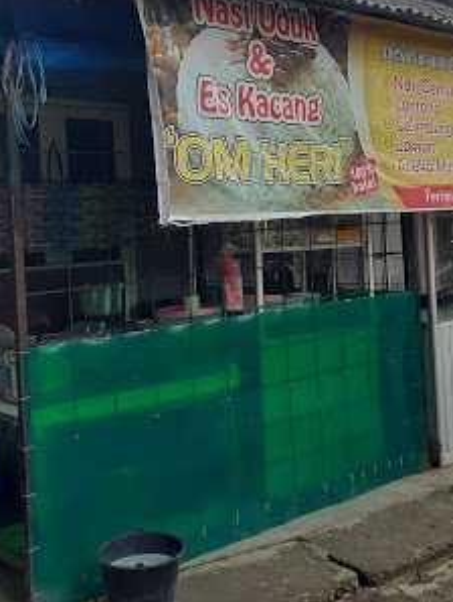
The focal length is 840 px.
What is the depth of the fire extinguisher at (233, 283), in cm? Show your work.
Edges: (228, 244), (234, 313)
Real span ≈ 40.9 cm
Apparent span = √((234 - 228)² + (313 - 244)²) = 69 px
Distance from the camera = focal length · real span / apparent span = 840 · 40.9 / 69 = 497.9 cm
